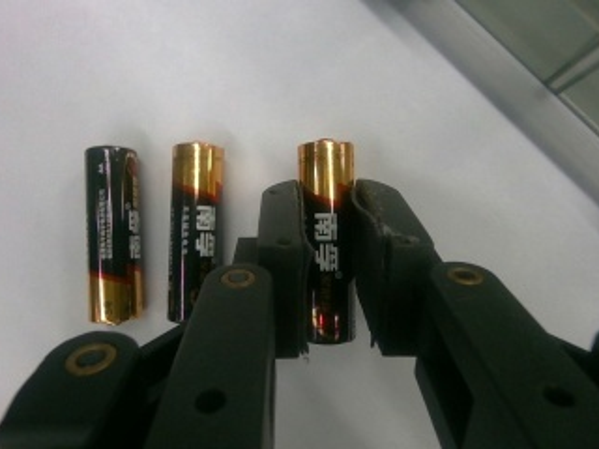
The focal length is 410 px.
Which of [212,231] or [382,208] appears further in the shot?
[212,231]

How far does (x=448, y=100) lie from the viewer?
0.119 m

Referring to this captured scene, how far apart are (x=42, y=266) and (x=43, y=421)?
3.61 inches

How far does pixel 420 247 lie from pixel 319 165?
0.104 ft

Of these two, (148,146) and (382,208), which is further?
(148,146)

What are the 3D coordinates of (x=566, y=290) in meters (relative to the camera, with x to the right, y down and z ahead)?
(0.076, 0.019, 0.115)

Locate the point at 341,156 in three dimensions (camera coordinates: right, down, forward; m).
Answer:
(0.010, -0.016, 0.095)

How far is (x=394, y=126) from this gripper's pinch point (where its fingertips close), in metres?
0.041

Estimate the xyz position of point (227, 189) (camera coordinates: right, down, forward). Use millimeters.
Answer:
(-22, -10, 122)

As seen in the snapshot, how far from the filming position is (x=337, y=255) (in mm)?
95

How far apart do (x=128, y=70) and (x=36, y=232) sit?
0.191ft

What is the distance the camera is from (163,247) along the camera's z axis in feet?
0.402

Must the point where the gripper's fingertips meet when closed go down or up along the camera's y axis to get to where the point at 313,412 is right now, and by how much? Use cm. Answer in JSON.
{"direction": "down", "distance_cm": 4.8}

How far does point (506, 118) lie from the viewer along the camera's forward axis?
118mm

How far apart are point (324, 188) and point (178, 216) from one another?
0.137 feet

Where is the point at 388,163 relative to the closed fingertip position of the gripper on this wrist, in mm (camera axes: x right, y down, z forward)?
(18, -24, 7)

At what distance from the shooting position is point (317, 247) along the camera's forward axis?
0.095m

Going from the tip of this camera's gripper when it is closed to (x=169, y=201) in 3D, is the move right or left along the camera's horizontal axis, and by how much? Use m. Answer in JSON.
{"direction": "left", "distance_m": 0.048}

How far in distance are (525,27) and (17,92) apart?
0.512 ft

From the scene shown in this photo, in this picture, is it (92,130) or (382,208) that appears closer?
(382,208)

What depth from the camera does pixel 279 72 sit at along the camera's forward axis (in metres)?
0.123

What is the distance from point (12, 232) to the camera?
0.413 feet

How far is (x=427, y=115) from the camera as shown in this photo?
0.120 m

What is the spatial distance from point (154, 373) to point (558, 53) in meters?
0.133

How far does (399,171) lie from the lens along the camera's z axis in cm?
12.0
